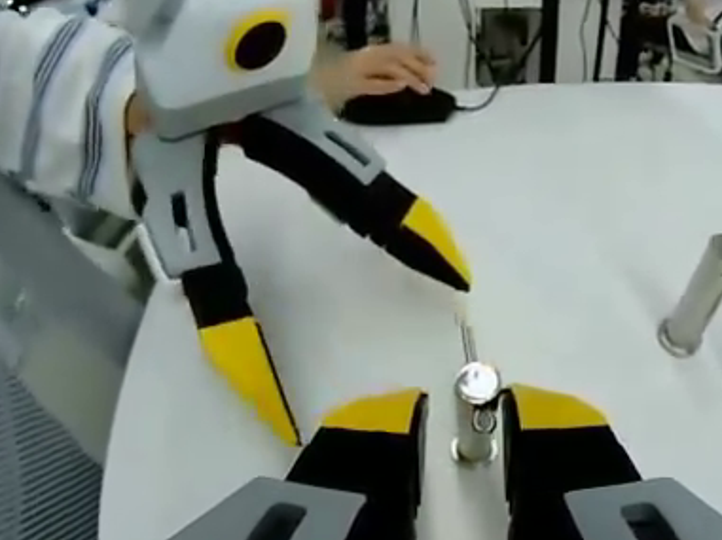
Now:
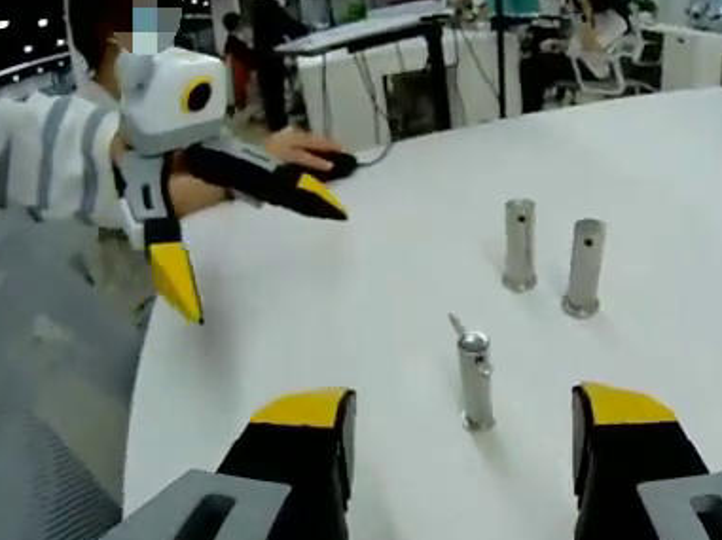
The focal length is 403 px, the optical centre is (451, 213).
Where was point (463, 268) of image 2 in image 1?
[599, 295]
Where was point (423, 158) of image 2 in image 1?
[529, 111]
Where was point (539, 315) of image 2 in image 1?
[696, 393]
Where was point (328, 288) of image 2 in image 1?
[404, 295]
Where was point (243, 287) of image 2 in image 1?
[281, 265]
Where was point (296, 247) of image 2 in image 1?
hidden
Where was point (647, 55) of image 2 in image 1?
out of view
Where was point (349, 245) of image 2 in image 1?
hidden
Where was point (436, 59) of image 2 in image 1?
out of view
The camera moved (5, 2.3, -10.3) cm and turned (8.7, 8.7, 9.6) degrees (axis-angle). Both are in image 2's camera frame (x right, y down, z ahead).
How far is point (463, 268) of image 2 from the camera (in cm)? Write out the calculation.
Match in image 1: (599, 295)
Lens distortion: too large to triangulate
Depth: about 31.3 cm
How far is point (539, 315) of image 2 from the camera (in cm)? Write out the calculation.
Match in image 1: (696, 393)
Lens distortion: too large to triangulate
Depth: about 25.9 cm
